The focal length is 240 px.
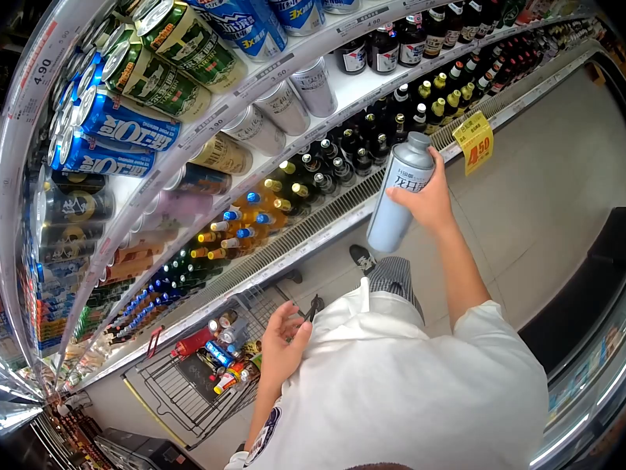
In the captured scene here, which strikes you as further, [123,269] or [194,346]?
[194,346]

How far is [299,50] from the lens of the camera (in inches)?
10.42

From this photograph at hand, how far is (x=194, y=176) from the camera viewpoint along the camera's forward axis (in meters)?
0.469

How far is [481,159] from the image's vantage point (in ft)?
2.904

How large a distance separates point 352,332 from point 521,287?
60.52 inches

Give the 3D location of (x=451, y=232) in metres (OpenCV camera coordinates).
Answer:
(0.223, -0.004, 0.341)

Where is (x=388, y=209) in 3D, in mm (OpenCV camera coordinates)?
(139, -47, 425)

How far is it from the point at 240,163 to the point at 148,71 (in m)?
0.383

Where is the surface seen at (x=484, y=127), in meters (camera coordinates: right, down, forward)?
(0.748, -0.464, 0.769)

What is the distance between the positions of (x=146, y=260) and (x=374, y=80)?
87.3 cm

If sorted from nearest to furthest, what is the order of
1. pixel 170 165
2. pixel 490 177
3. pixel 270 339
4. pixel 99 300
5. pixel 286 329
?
pixel 170 165
pixel 270 339
pixel 286 329
pixel 99 300
pixel 490 177

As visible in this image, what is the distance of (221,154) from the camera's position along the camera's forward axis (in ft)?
1.528

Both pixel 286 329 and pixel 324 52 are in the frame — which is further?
pixel 286 329

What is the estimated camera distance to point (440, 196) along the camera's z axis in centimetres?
34.5

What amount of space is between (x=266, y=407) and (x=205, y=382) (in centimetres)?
85.5

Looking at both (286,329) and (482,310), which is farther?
(286,329)

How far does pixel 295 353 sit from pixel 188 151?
0.375 metres

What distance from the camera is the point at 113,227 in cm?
34.9

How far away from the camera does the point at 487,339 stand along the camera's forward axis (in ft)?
0.687

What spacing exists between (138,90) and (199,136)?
139 mm

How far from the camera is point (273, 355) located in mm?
364

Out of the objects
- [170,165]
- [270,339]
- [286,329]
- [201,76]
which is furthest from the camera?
[286,329]

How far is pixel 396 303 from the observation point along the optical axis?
1.558 ft
